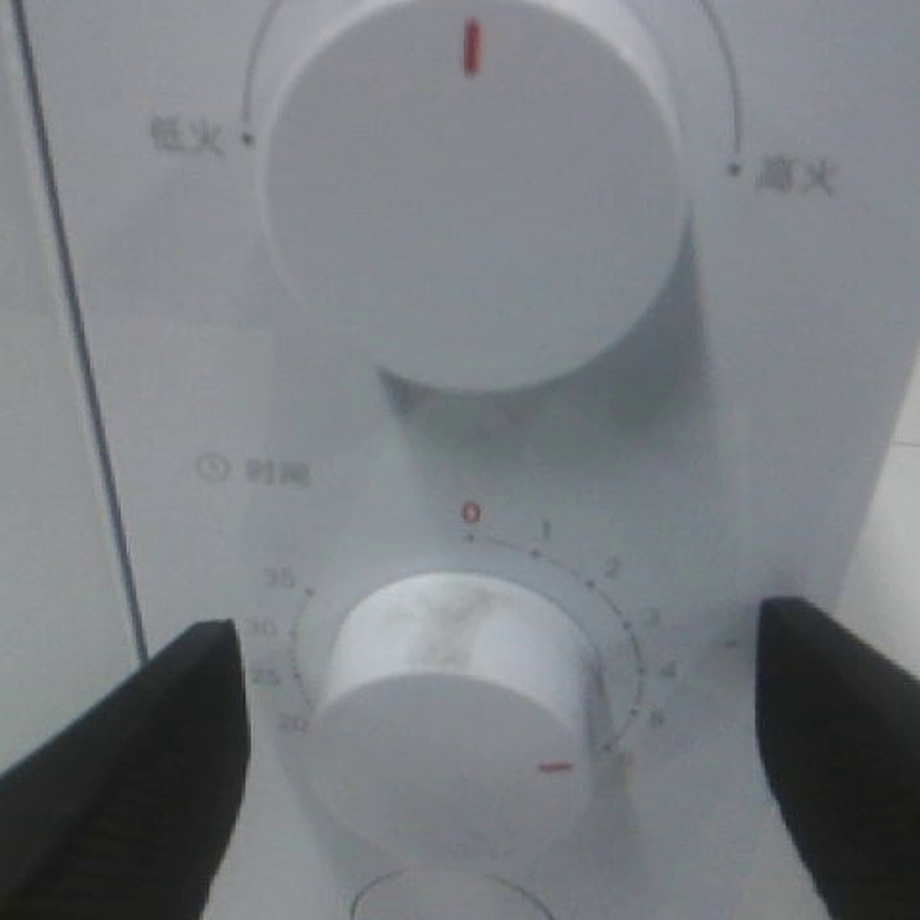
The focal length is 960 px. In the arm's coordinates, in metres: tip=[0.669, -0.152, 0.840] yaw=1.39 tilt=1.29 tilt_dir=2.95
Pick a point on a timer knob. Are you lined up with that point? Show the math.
Timer knob: pixel (455, 712)
Going straight down, the gripper lands at: (492, 672)
Gap right in the image ~ -0.005 m
Gap up in the image ~ -0.007 m
Image right, in the arm's axes = (cos(yaw), sin(yaw)) = (cos(1.39), sin(1.39)) = (0.180, 0.984)
Image up, in the arm's axes = (-sin(yaw), cos(yaw)) = (-0.984, 0.180)
Move = gap right * image right + gap up * image up = -0.005 * (0.180, 0.984) + (-0.007) * (-0.984, 0.180) = (0.006, -0.006) m
New position = tip + move = (0.669, -0.152) + (0.006, -0.006) = (0.675, -0.158) m
Length of the move = sqrt(0.006**2 + (-0.006)**2) = 0.008 m
Lined up (within 0.02 m)? 0.008 < 0.02, so yes
